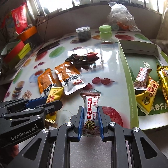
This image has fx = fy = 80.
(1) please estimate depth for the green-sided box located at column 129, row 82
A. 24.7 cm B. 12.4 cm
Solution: B. 12.4 cm
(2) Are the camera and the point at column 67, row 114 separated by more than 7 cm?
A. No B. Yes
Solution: B. Yes
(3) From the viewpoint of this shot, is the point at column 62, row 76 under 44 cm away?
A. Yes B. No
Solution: A. Yes
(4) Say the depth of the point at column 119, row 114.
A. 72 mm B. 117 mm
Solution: B. 117 mm
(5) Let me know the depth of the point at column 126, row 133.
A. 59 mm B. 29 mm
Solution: A. 59 mm
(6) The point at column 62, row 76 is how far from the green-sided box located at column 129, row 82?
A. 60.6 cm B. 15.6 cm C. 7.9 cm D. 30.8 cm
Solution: B. 15.6 cm
